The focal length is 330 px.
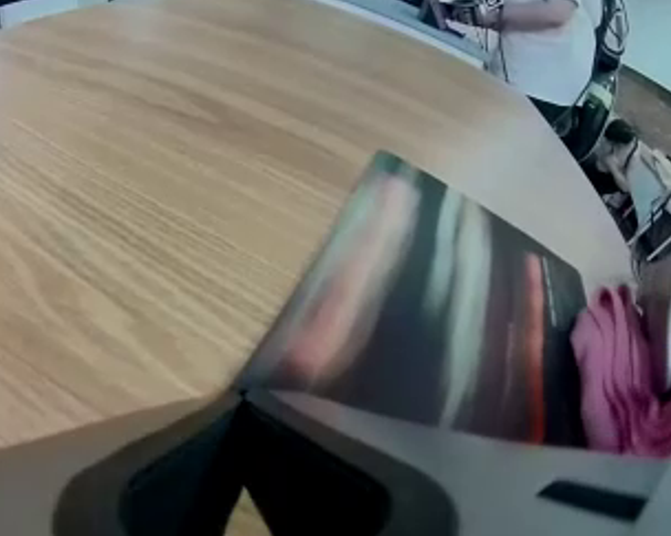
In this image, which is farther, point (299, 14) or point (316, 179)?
point (299, 14)

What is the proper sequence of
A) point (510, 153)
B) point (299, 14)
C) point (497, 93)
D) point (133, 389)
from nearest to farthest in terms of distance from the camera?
point (133, 389)
point (510, 153)
point (299, 14)
point (497, 93)

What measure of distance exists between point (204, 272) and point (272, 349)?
4.5 cm

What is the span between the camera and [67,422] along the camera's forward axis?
0.081 meters

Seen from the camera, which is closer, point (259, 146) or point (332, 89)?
point (259, 146)

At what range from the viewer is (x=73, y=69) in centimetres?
18.5

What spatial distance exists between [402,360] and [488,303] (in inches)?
3.27

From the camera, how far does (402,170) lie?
26.2 cm

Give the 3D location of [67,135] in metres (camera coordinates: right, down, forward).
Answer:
(-0.156, -0.078, 0.145)

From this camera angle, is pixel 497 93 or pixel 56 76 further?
pixel 497 93

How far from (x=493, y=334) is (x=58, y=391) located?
20.9 centimetres

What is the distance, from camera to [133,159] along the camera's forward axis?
0.156 metres

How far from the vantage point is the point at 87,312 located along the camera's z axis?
103 millimetres

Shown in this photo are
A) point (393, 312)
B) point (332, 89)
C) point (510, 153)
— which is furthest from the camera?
point (510, 153)

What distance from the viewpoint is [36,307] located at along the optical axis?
0.093 m

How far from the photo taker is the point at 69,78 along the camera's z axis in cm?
17.7

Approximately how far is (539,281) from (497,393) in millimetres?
118

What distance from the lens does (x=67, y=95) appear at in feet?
0.539

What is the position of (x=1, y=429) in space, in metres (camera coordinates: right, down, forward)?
(-0.100, 0.058, 0.067)

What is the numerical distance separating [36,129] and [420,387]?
25.7 cm

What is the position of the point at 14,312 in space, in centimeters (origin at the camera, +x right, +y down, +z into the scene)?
(-11.7, 2.1, 8.7)

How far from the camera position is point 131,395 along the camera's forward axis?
9.6 centimetres

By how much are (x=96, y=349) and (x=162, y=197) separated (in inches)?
3.38
